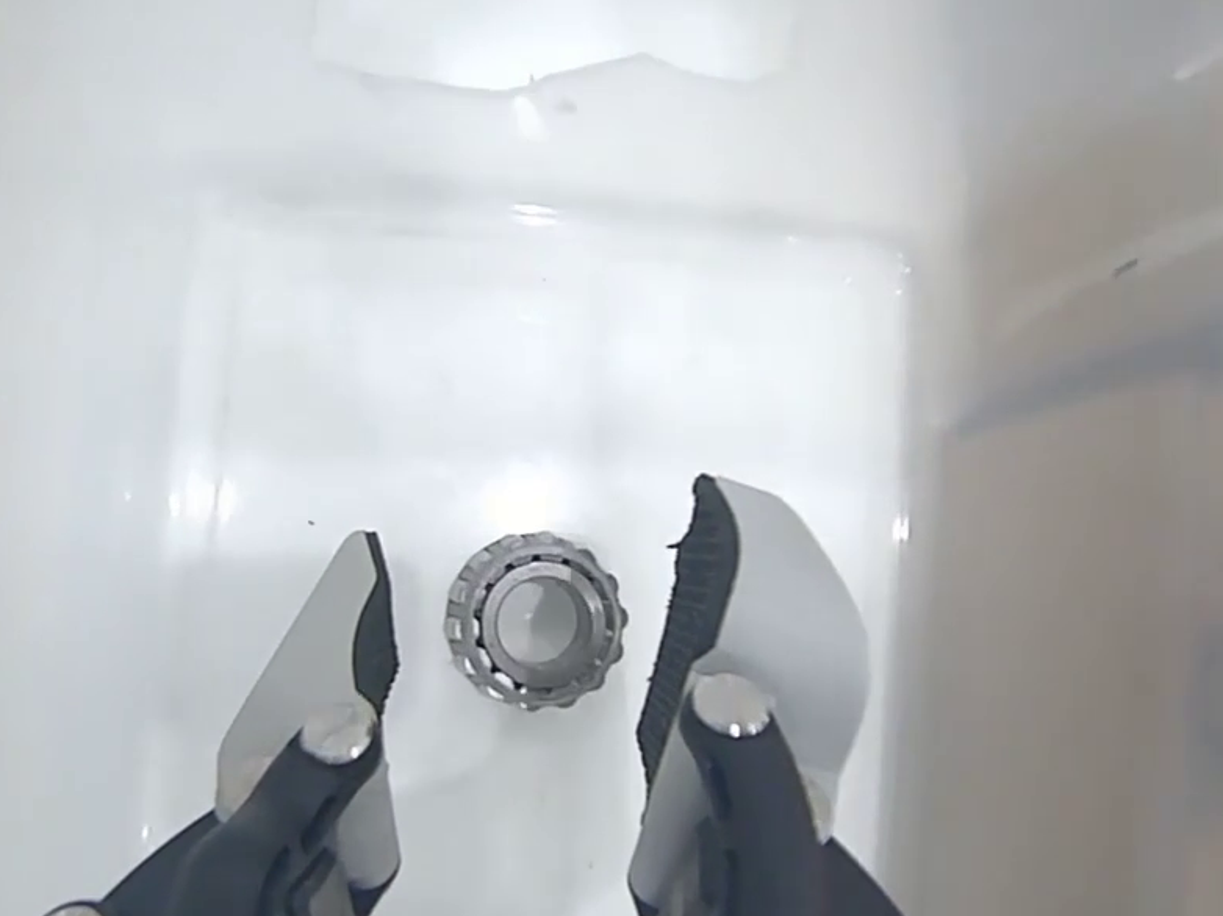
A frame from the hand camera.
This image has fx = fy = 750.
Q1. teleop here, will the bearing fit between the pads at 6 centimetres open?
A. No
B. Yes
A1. B. Yes

